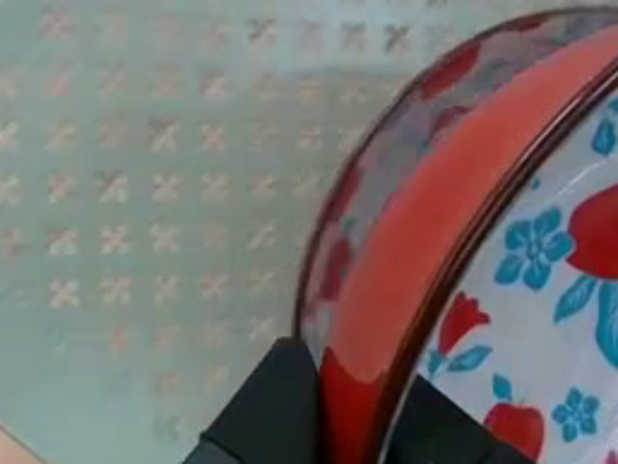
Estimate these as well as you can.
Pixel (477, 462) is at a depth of 0.07 metres.
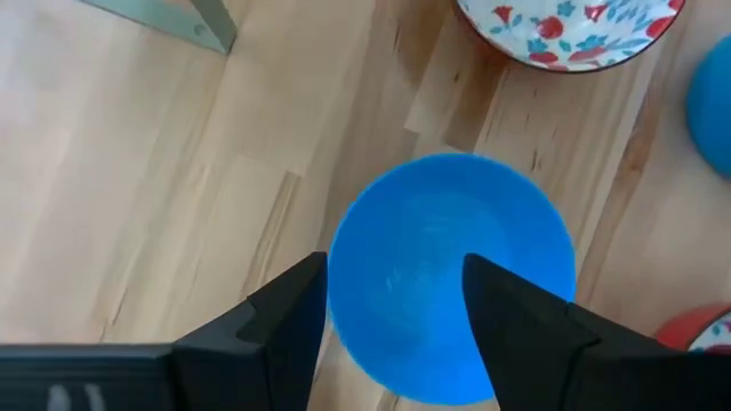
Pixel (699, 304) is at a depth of 0.23 metres.
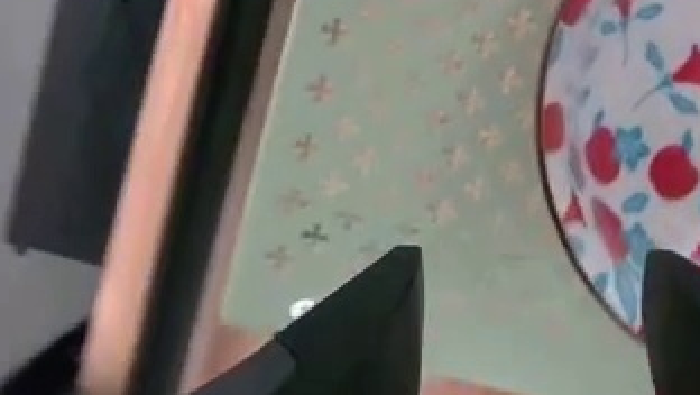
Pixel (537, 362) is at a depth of 0.21 metres.
